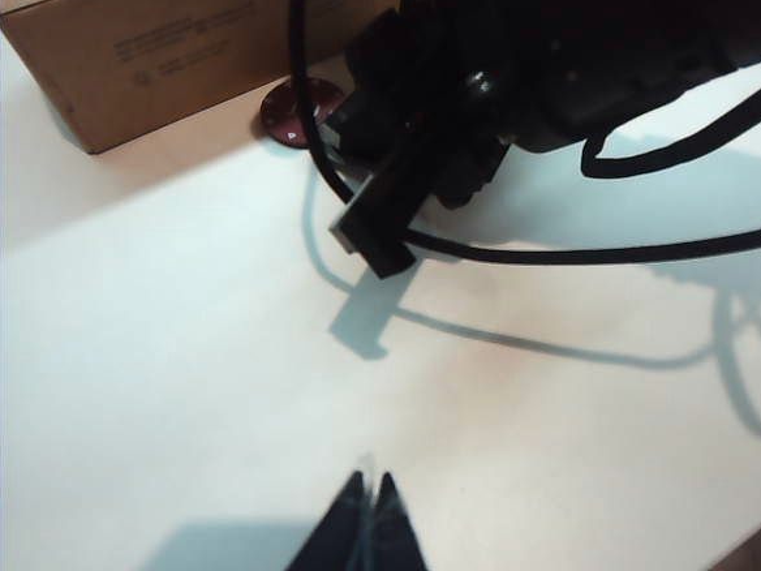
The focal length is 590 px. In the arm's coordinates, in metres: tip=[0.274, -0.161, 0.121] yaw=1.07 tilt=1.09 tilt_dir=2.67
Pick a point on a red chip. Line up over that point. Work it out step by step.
Red chip: at (278, 114)
Where the gripper would land: (401, 567)
Error right in the picture ≈ -0.061 m
Error up in the picture ≈ 0.171 m
Picture right, in the arm's axes = (cos(yaw), sin(yaw)) = (cos(1.07), sin(1.07)) = (0.480, 0.877)
Picture up, in the arm's axes = (-sin(yaw), cos(yaw)) = (-0.877, 0.480)
Move = error right × picture right + error up × picture up = -0.061 × (0.480, 0.877) + 0.171 × (-0.877, 0.480) = (-0.179, 0.029) m
New position = tip + move = (0.274, -0.161) + (-0.179, 0.029) = (0.095, -0.132) m
Length of the move = √((-0.179)² + 0.029²) = 0.181 m
Already lined up (within 0.02 m)? 0.181 ≥ 0.02, so no
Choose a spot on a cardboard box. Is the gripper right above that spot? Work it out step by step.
Cardboard box: at (136, 37)
Where the gripper would land: (401, 567)
Error right in the picture ≈ -0.102 m
Error up in the picture ≈ 0.165 m
Picture right, in the arm's axes = (cos(yaw), sin(yaw)) = (cos(1.07), sin(1.07)) = (0.480, 0.877)
Picture up, in the arm's axes = (-sin(yaw), cos(yaw)) = (-0.877, 0.480)
Move = error right × picture right + error up × picture up = -0.102 × (0.480, 0.877) + 0.165 × (-0.877, 0.480) = (-0.194, -0.010) m
New position = tip + move = (0.274, -0.161) + (-0.194, -0.010) = (0.080, -0.171) m
Length of the move = √((-0.194)² + (-0.010)²) = 0.194 m
Lined up (within 0.02 m)? 0.194 ≥ 0.02, so no
